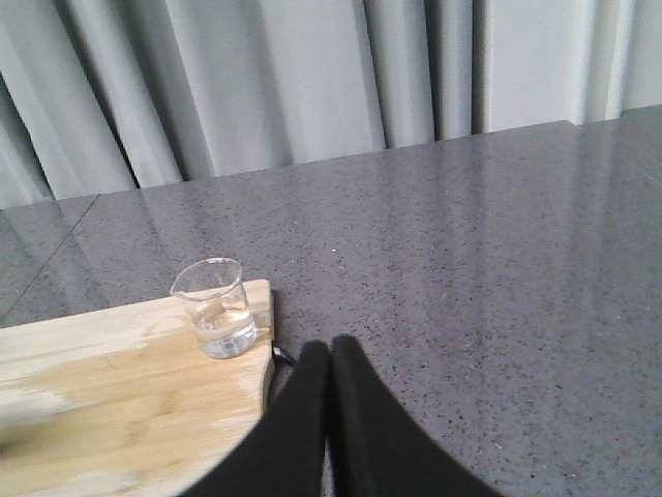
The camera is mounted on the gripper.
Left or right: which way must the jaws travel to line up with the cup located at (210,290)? left
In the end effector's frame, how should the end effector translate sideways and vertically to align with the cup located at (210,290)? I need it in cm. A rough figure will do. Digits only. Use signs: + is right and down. -9, 9
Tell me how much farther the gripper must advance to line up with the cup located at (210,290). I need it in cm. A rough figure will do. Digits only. 23
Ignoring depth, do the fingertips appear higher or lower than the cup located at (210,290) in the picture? lower
